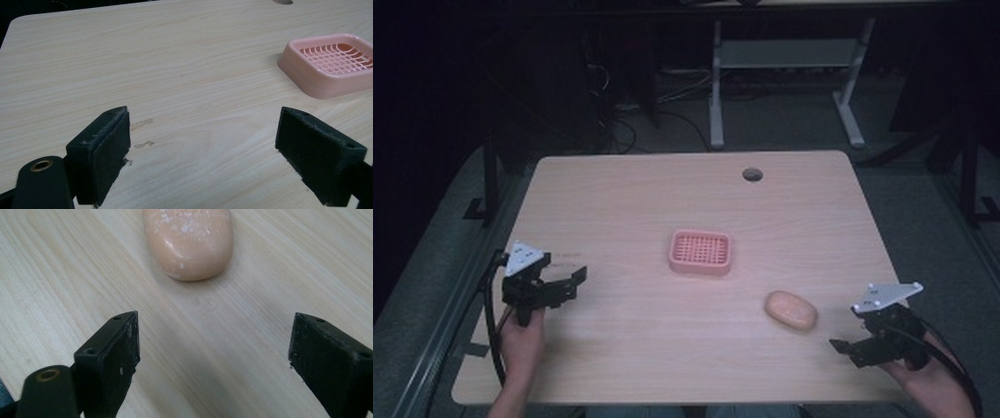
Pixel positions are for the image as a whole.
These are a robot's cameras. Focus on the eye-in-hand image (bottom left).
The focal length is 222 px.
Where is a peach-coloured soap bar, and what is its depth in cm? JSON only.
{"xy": [187, 229], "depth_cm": 13.4}
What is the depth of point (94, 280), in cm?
15.1
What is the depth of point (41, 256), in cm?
15.3
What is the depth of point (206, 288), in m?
0.154
